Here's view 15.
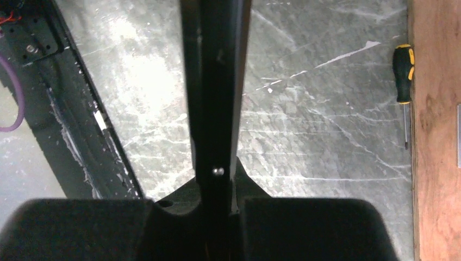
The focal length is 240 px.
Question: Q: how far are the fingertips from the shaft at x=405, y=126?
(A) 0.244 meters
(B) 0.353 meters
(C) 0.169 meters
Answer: B

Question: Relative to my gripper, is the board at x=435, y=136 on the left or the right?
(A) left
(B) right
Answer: B

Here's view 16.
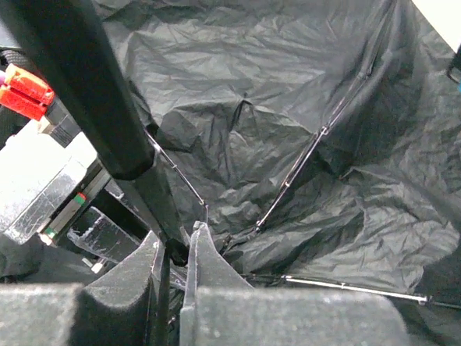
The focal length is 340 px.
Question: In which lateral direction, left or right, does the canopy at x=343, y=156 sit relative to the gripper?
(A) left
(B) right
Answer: B

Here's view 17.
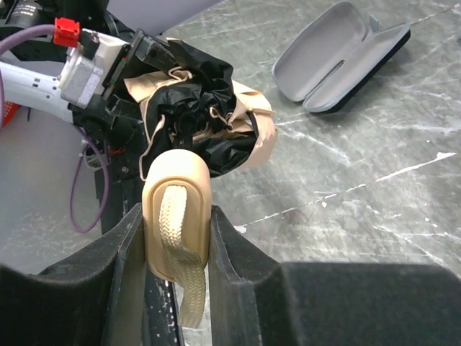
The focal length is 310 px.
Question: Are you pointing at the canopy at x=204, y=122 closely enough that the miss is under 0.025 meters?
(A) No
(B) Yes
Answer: A

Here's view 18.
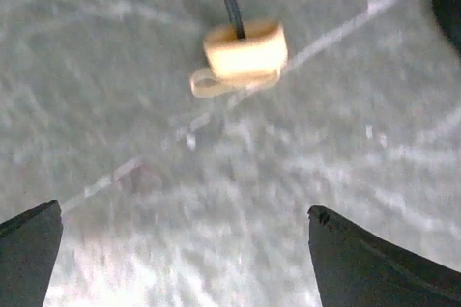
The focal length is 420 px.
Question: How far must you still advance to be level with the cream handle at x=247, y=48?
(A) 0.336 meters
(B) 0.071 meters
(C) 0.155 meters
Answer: C

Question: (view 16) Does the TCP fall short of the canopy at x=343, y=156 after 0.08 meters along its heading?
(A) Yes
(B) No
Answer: A

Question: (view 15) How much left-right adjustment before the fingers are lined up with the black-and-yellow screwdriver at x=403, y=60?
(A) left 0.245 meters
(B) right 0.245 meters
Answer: B

